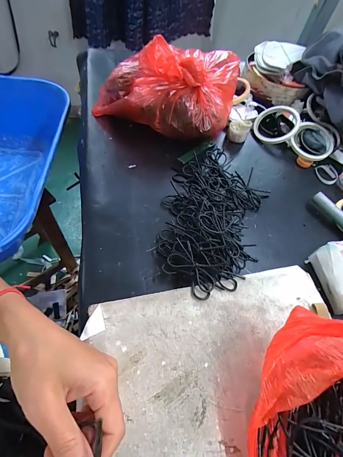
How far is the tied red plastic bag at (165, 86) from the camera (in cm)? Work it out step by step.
Endpoints: (101, 85), (229, 114)
True size ≈ 25.9 cm
Size in the image = √((229 − 101)² + (114 − 85)²) = 131 px
Focal length ≈ 260 px
Depth = focal length × true size / size in the image = 260 × 25.9 / 131 = 51.4 cm
